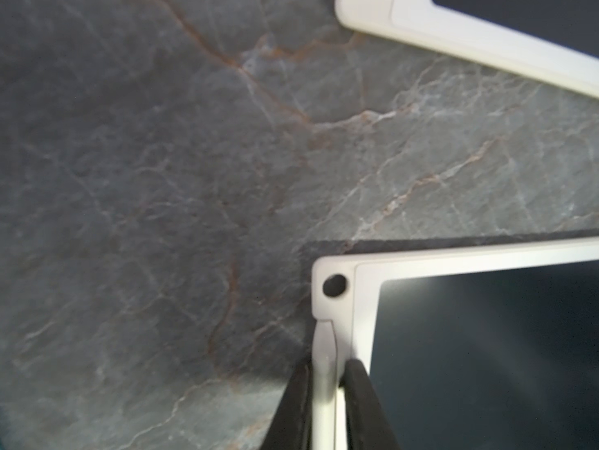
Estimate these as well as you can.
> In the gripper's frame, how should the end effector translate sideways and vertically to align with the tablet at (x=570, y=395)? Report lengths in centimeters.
Go 11.1 cm to the right and 3.1 cm down.
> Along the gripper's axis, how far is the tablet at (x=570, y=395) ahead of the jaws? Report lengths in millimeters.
Approx. 13 mm.
